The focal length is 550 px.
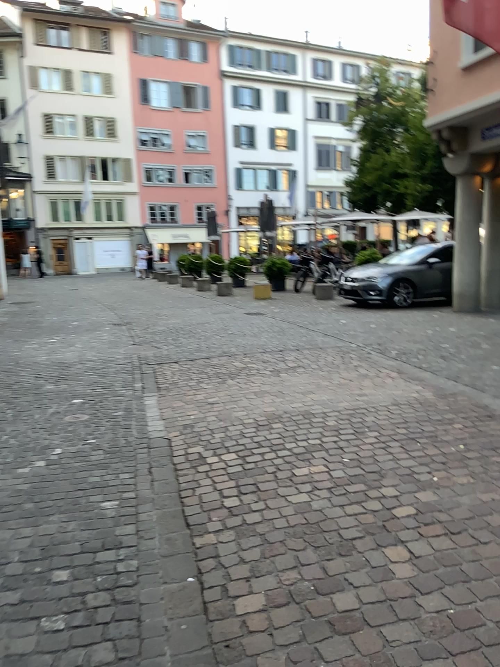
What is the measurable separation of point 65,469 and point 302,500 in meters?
1.59

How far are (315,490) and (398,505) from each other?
46 cm

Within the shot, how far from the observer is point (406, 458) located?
10.9ft

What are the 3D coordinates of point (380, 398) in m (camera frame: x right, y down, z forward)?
(1.11, 0.61, 4.68)

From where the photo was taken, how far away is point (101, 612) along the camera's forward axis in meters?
2.11

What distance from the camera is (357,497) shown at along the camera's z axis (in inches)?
113

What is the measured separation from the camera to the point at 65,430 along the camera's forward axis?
14.3 ft

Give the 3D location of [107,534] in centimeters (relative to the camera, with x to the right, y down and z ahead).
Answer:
(-69, 102, 269)

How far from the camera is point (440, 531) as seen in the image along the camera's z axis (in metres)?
2.47

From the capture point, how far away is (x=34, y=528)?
2758 millimetres

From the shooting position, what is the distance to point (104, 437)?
415 centimetres

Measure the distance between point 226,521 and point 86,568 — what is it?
0.70 metres

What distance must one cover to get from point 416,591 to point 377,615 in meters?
0.20

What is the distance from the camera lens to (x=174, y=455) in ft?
12.3

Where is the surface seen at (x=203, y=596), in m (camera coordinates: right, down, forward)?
(-0.18, 1.07, 2.18)

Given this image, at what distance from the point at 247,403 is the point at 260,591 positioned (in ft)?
8.64

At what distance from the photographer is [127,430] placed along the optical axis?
14.2 feet
